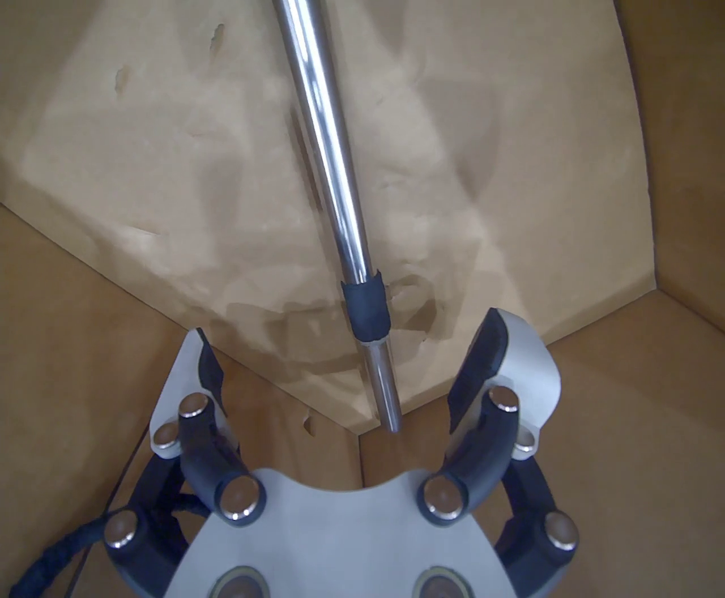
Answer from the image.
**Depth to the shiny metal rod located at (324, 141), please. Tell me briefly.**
Around 9cm.

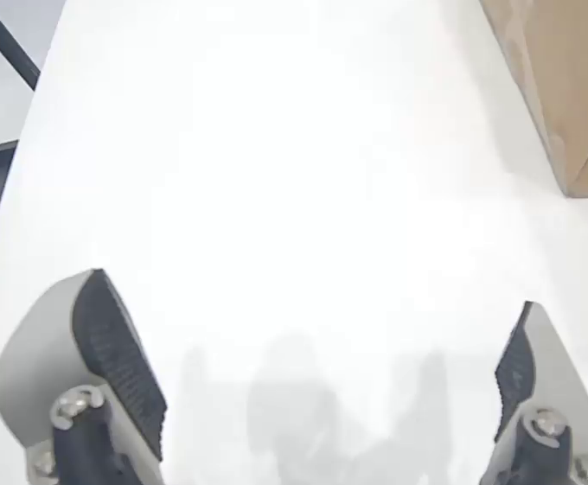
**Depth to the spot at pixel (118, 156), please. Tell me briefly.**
Around 29cm.

